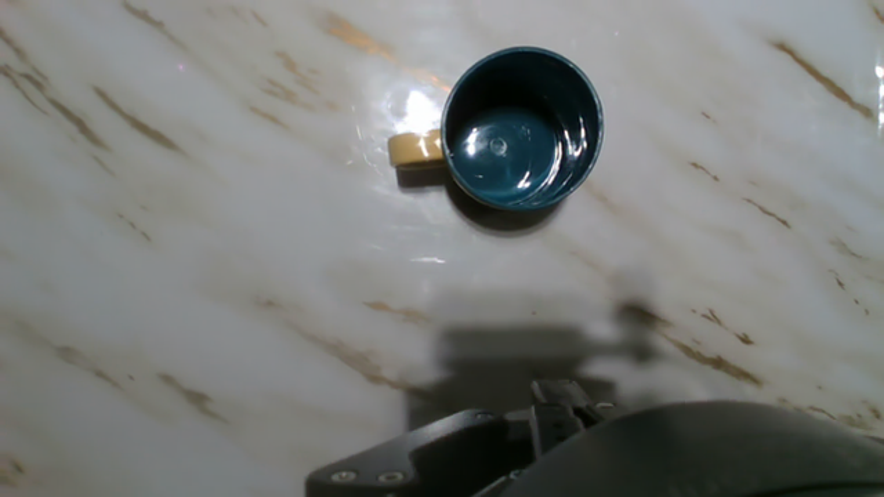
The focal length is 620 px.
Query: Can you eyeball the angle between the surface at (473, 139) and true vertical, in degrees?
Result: 85°.
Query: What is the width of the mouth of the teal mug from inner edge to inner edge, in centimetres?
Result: 7.8 cm.
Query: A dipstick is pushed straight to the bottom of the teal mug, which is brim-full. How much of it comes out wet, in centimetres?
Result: 10.2 cm.
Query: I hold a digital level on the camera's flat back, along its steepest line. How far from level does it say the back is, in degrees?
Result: 3°.
